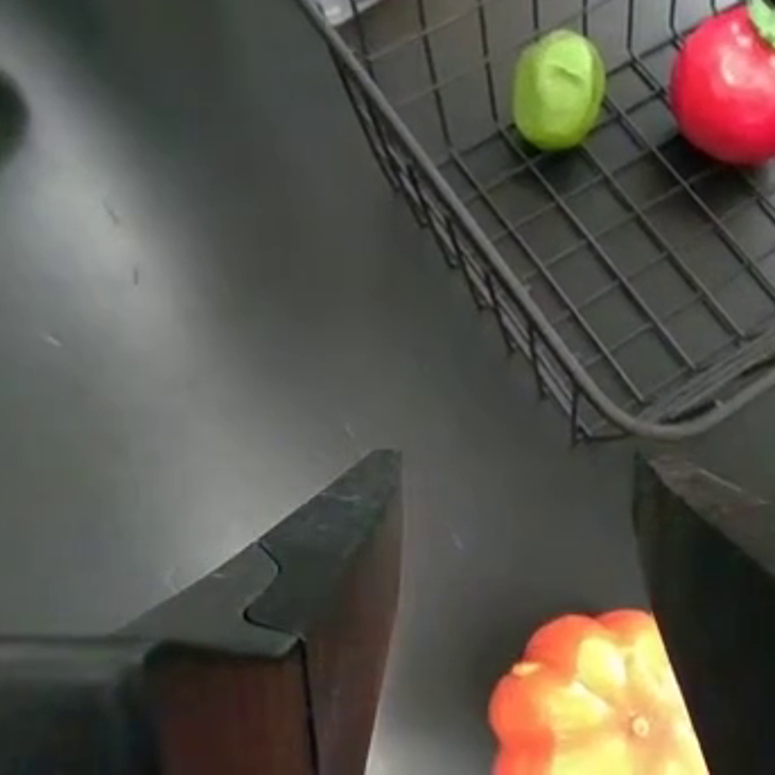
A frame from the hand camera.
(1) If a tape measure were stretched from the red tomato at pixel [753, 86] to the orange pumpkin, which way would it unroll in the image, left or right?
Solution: Left.
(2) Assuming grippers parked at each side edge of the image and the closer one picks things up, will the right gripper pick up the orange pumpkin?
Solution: Yes.
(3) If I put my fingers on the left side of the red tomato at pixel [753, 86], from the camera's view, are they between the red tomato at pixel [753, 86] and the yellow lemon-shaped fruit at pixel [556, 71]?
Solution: Yes.
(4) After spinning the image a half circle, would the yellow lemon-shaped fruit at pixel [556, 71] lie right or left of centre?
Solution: Left.
